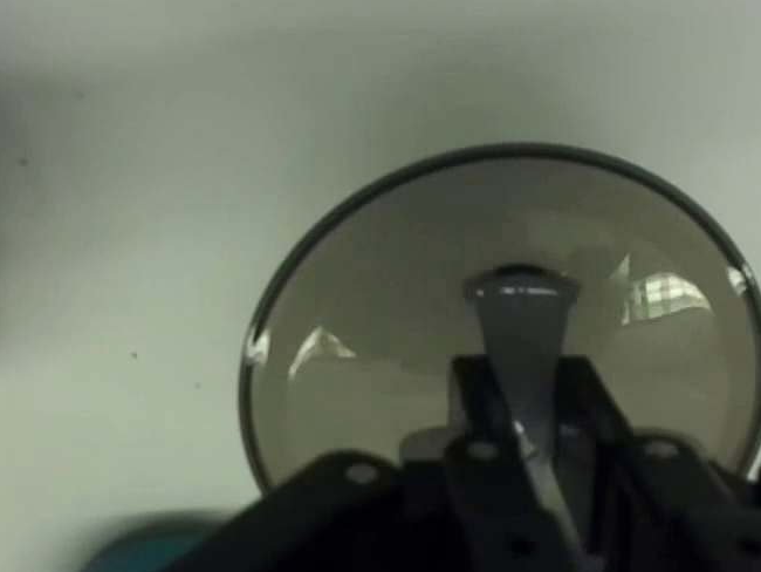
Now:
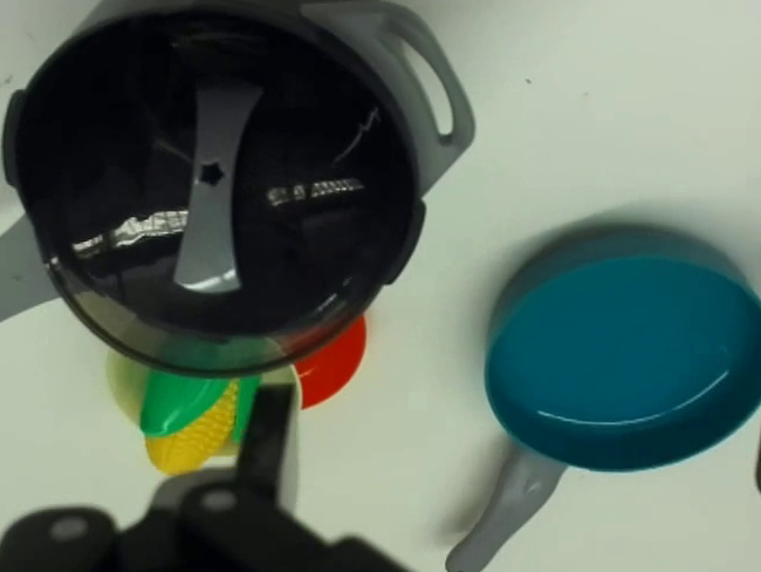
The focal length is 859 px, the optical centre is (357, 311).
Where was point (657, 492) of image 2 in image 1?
out of view
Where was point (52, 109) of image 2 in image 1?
out of view
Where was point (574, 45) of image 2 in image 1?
[186, 331]
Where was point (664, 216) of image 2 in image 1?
hidden
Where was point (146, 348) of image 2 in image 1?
out of view
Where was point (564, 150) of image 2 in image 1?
[169, 435]
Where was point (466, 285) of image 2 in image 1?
[44, 549]
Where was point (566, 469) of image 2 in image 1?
out of view
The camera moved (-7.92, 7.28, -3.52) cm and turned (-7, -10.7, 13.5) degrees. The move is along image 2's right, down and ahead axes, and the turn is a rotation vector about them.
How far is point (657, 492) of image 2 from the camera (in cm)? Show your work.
In image 1: out of view, so can't triangulate
Estimated depth ≈ 41.7 cm
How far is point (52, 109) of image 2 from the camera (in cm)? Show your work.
In image 1: out of view, so can't triangulate
Estimated depth ≈ 23.8 cm
